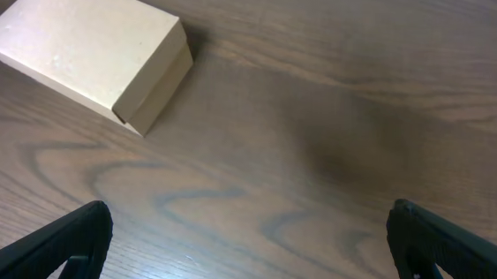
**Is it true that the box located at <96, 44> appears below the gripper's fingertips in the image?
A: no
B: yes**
A

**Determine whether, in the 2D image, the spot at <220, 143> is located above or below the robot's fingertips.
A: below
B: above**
B

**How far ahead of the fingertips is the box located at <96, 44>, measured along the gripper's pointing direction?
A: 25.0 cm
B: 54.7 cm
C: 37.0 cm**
A

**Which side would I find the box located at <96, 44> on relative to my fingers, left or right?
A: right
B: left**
B

